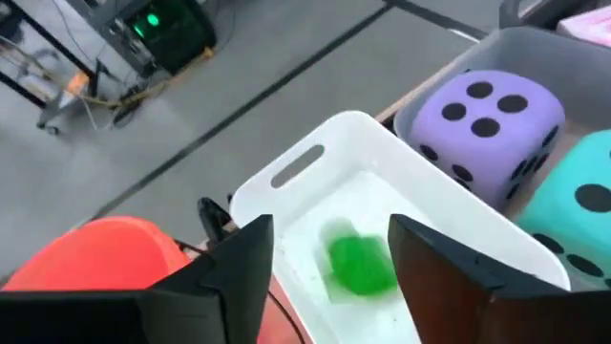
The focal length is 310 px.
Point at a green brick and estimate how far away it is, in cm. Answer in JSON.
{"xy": [361, 266], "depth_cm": 24.5}
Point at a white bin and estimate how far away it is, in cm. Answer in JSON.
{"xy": [410, 200], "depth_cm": 27.8}
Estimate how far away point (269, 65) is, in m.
1.995
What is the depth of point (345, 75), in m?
1.690
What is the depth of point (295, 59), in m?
1.927
